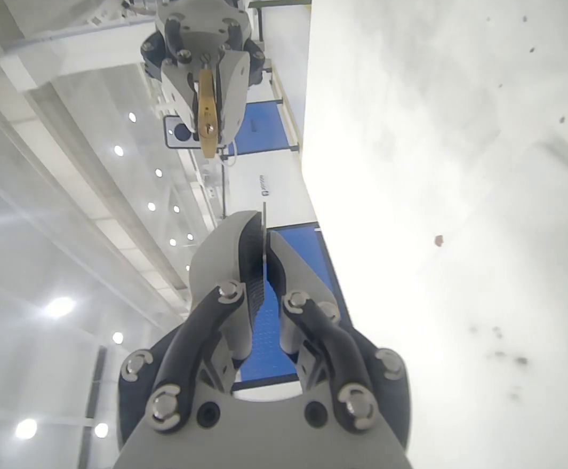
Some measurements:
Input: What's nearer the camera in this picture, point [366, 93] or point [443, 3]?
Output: Point [443, 3]
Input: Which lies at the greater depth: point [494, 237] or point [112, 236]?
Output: Point [112, 236]
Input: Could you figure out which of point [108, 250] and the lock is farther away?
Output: Point [108, 250]
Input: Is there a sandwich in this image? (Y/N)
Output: N
